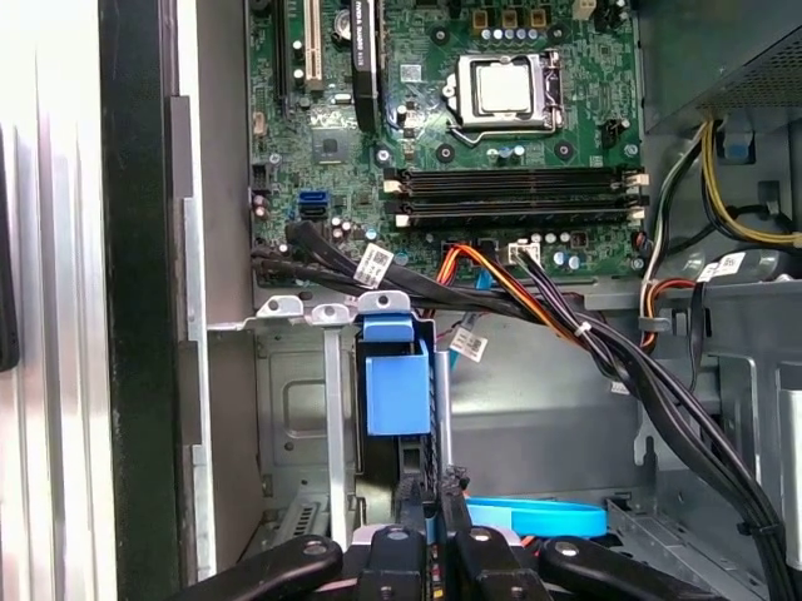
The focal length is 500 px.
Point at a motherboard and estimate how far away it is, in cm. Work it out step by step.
Location: (421, 125)
Opposite edges: (252, 139), (638, 139)
Span in pixels = 638 − 252 = 386 px
Real span ≈ 24.3 cm
Distance from the camera = focal length × real span / span in pixels = 500 × 24.3 / 386 = 31.5 cm
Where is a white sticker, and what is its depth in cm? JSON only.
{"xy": [377, 259], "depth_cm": 23.2}
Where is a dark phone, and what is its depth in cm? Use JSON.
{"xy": [9, 341], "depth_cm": 30.6}
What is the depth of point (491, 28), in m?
0.31
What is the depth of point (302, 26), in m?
0.30
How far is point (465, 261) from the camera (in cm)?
30.9
